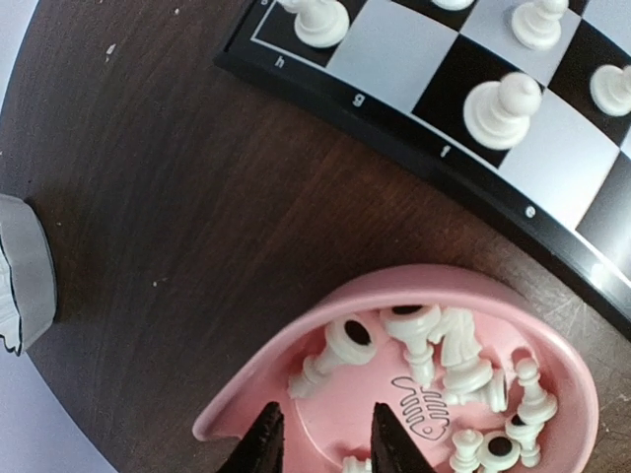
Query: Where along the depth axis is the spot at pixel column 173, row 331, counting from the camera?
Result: approximately 6.5 inches
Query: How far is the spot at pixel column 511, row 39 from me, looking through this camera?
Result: approximately 3.0 inches
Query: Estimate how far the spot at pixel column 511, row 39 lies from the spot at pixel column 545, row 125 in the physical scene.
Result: approximately 1.1 inches
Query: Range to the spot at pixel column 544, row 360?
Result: approximately 3.8 inches
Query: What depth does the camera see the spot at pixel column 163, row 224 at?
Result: approximately 6.0 inches
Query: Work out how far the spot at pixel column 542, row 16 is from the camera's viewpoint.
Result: approximately 2.5 inches
